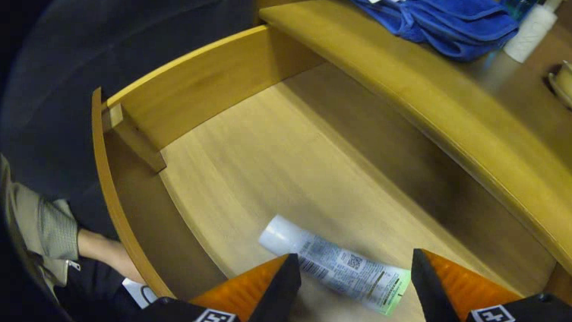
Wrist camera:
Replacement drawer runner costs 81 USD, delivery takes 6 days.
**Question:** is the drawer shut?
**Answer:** No, it's open.

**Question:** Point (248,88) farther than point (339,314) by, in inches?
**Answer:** 5 inches

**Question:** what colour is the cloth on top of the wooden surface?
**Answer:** Blue

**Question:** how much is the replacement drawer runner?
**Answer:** The replacement drawer runner costs 81 USD.

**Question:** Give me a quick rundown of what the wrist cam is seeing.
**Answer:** The camera looks down into an open wooden drawer with a labelled tube lying in it, and the gripper's orange and black fingers show at the bottom edge. A folded cloth and a few other items sit on the wooden surface above. Part of someone's arm is visible at the left.

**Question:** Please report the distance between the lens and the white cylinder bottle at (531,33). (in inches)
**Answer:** 7 inches

